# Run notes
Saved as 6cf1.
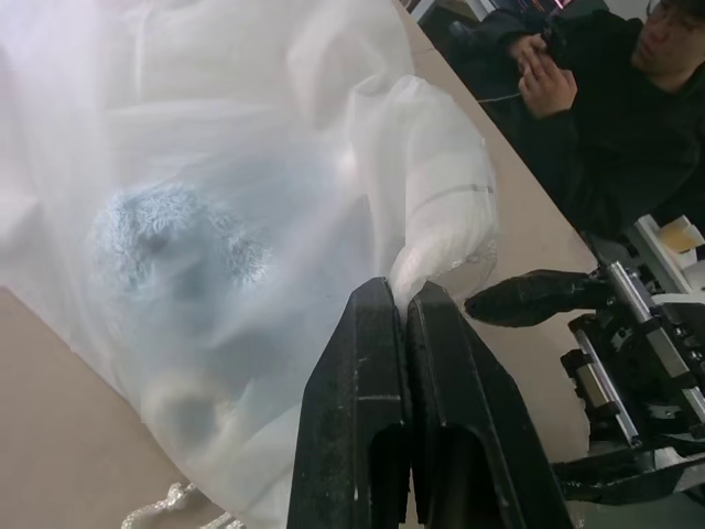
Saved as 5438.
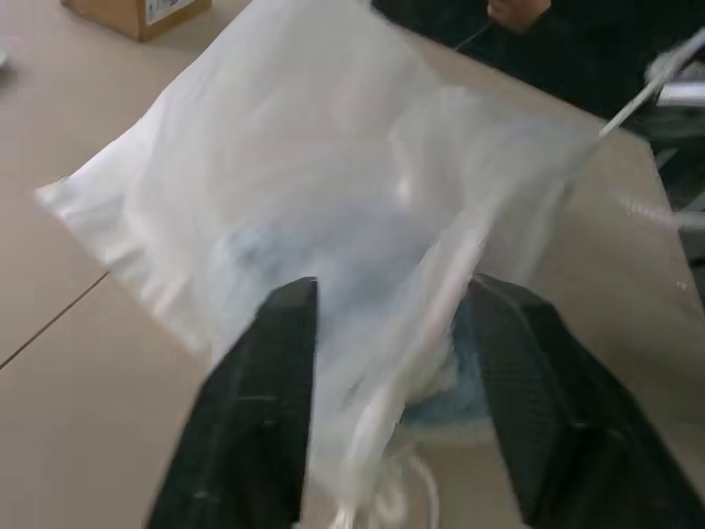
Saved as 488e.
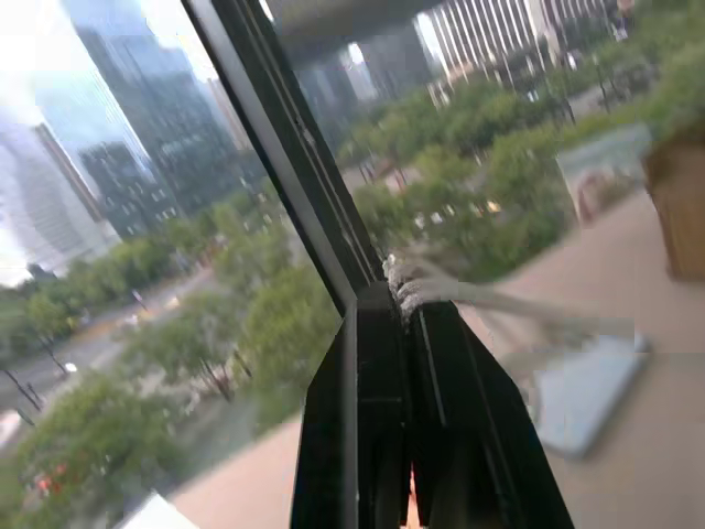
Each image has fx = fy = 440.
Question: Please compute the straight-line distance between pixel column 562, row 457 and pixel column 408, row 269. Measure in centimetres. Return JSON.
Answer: {"estimate_cm": 27.3}

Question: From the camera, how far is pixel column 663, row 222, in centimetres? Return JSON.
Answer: {"estimate_cm": 43.9}

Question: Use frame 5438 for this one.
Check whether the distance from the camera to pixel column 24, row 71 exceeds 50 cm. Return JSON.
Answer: {"estimate": false}

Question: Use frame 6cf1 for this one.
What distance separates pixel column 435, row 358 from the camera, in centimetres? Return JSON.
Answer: {"estimate_cm": 6.5}

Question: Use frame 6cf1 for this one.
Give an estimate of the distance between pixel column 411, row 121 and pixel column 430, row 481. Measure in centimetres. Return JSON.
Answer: {"estimate_cm": 9.0}

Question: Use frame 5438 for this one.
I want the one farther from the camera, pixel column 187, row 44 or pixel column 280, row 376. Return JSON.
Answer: {"estimate": "pixel column 187, row 44"}

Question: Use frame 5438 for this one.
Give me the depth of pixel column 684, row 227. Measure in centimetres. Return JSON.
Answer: {"estimate_cm": 42.4}

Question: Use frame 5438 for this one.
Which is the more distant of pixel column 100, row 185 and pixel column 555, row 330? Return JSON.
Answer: {"estimate": "pixel column 100, row 185"}

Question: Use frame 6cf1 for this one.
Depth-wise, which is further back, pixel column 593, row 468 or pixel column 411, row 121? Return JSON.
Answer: {"estimate": "pixel column 593, row 468"}

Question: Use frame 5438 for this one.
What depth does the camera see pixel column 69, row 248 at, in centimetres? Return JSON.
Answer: {"estimate_cm": 22.9}

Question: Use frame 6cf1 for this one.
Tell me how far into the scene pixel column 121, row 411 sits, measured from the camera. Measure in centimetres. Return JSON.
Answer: {"estimate_cm": 15.1}

